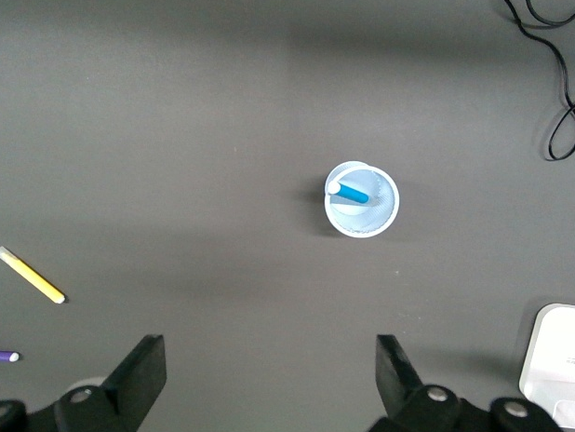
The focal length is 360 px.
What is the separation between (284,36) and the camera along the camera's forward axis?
500 millimetres

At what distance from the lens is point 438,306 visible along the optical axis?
560 mm

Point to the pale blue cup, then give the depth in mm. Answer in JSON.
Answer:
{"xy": [373, 219], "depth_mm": 483}

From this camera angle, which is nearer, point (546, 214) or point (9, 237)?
point (546, 214)

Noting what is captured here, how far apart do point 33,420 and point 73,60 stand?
0.56 metres

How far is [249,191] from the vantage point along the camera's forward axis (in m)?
0.54

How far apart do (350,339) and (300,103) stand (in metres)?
0.37

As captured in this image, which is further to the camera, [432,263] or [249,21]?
[432,263]

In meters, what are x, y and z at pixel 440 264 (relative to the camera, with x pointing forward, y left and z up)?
(0.547, -0.234, -0.075)

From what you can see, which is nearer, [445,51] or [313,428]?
[445,51]

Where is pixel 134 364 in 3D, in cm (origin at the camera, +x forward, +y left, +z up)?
(12.4, 5.3, -5.2)

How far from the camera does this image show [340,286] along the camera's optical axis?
0.56m

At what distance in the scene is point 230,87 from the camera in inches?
20.34

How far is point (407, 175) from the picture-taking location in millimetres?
525

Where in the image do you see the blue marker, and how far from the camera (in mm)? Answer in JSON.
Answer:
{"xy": [352, 193], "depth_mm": 456}

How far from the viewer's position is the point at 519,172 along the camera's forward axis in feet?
1.69

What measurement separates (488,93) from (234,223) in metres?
0.41

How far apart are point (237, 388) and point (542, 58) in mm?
678

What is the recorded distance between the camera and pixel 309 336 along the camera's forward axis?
582 mm
